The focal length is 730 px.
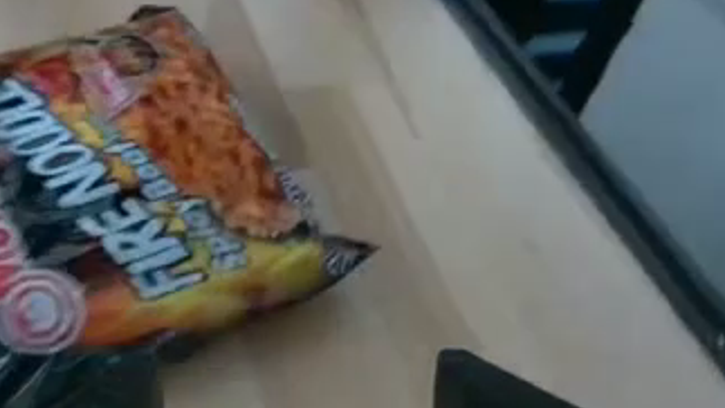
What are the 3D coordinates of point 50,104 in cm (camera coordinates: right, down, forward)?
(-9.8, -3.2, 22.0)

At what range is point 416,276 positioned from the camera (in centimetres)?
24.1

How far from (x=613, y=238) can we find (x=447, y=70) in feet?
0.338

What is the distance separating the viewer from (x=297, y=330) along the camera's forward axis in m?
0.217

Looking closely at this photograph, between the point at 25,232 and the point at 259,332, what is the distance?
0.240 feet

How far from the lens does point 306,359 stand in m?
0.210

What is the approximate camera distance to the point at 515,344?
0.230m

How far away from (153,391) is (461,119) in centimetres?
23.4

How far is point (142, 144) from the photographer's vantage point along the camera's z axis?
0.214 metres

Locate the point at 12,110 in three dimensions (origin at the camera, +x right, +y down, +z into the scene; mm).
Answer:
(-109, -30, 215)

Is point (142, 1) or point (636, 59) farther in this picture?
point (636, 59)

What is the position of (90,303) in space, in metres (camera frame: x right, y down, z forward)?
(-0.071, 0.026, 0.180)

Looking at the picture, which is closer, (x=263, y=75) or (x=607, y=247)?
(x=607, y=247)

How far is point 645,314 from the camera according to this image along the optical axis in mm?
250

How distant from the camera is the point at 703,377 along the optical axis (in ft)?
0.775

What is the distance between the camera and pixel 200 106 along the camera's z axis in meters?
0.227

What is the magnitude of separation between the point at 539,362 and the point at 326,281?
0.229 feet

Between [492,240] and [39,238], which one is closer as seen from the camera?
[39,238]

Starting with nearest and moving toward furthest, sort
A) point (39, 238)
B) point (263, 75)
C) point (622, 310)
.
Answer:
point (39, 238)
point (622, 310)
point (263, 75)

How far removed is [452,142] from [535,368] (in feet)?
0.333

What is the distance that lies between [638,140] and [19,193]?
1638 mm

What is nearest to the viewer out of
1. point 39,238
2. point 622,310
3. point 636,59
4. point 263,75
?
point 39,238

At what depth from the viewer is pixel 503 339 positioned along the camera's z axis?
0.230 m
